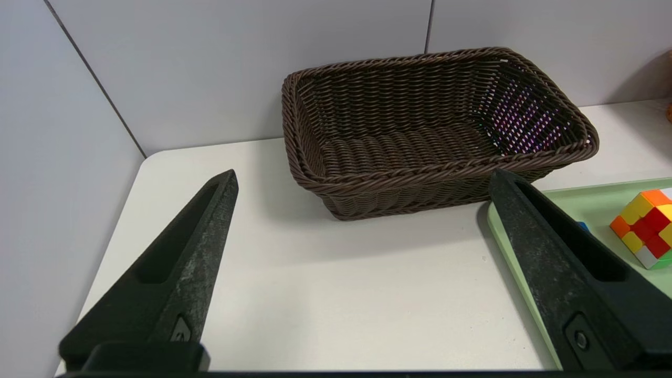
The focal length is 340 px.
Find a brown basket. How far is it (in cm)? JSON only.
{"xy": [436, 173], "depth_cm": 29.6}
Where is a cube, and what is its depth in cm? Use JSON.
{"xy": [646, 225], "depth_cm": 31.9}
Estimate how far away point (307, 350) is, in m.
0.299
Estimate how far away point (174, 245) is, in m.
0.084
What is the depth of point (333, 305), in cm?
32.4
